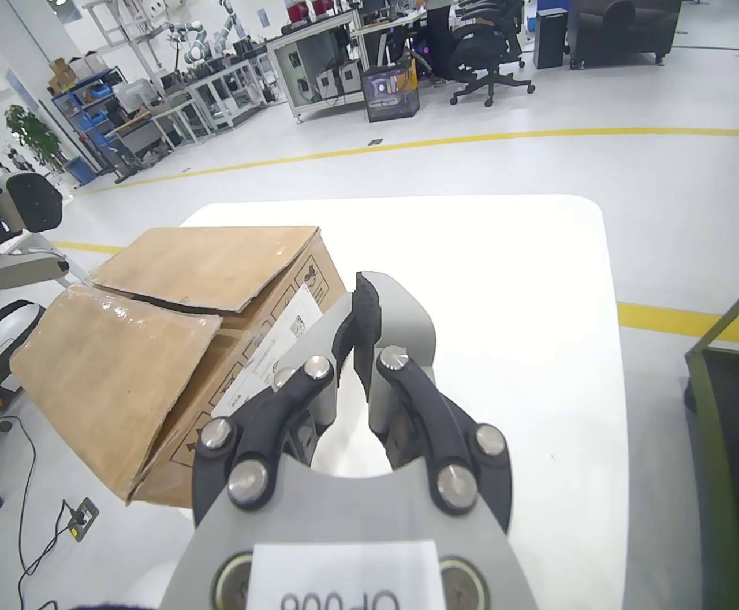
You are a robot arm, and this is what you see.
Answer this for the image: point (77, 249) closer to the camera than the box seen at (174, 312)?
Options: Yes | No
No
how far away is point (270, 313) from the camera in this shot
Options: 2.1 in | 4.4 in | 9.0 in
9.0 in
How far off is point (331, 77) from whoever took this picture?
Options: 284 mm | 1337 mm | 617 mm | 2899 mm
2899 mm
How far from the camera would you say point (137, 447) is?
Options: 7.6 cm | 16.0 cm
16.0 cm
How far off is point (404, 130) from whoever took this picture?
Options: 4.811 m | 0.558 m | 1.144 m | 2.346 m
2.346 m
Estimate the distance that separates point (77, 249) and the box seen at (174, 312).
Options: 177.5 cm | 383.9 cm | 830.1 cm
383.9 cm
